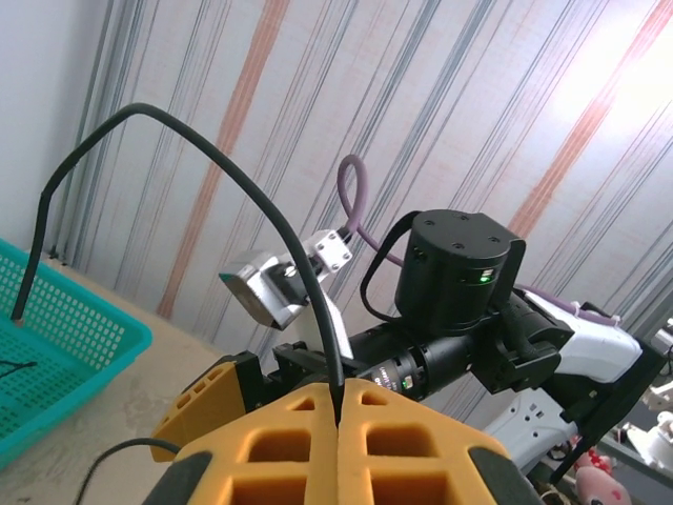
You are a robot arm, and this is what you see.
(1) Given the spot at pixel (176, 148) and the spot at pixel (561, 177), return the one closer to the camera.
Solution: the spot at pixel (561, 177)
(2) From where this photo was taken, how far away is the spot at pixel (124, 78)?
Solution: about 29.0 in
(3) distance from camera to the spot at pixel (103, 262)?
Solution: about 33.8 in
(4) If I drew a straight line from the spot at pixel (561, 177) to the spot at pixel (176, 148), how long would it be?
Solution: about 26.4 in
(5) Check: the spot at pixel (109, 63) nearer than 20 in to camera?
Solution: no
